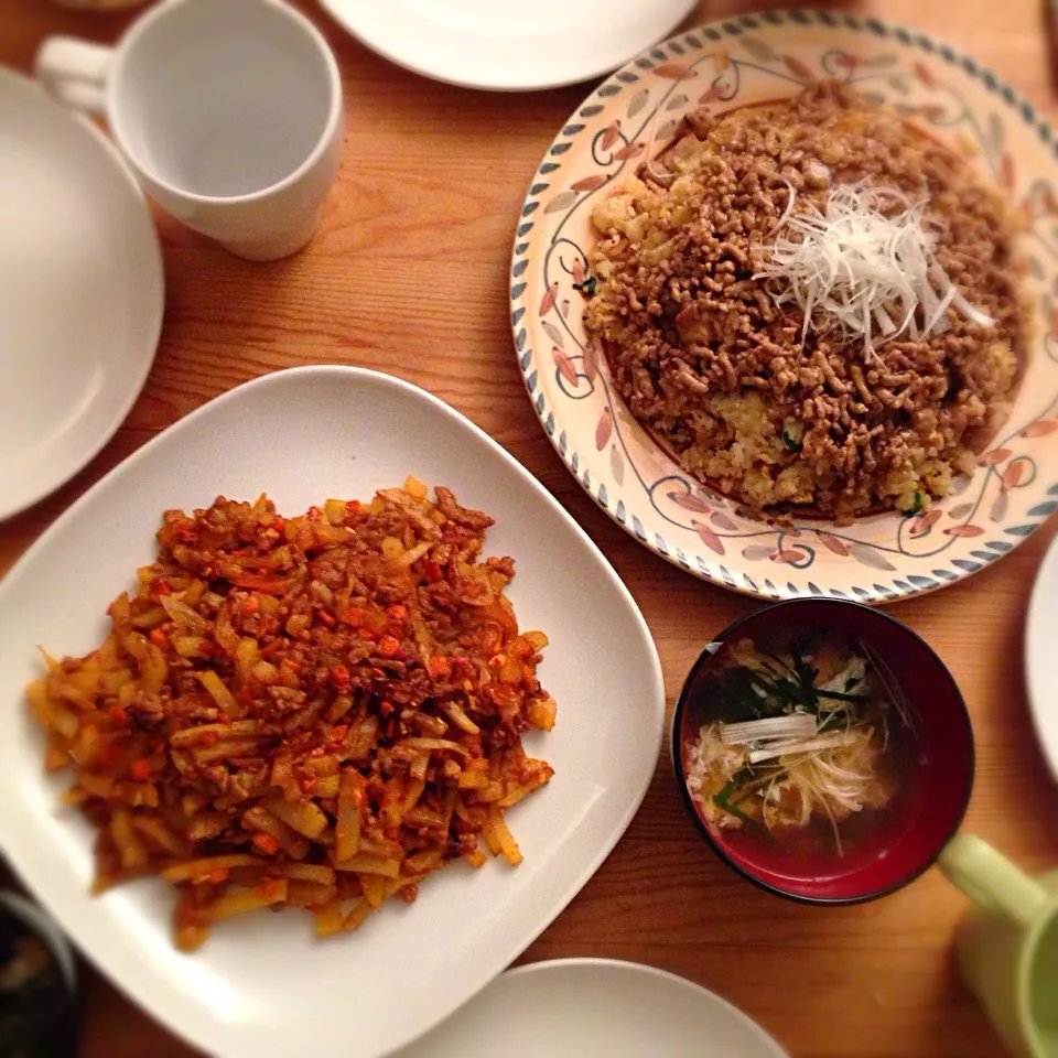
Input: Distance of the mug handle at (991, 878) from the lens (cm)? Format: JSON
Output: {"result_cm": 45.4}
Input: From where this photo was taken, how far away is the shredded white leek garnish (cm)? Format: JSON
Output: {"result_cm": 49.0}
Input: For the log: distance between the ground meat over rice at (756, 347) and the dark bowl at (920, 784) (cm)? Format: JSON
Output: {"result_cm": 17.9}
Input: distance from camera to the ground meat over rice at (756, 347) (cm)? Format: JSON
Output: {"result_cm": 49.6}
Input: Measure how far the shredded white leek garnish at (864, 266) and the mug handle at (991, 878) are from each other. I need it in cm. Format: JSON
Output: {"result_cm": 23.1}
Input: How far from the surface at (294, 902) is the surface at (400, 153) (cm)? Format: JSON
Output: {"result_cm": 30.3}
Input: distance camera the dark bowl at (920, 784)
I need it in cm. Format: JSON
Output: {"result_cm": 48.8}
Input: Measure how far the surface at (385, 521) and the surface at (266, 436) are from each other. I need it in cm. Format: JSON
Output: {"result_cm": 5.9}
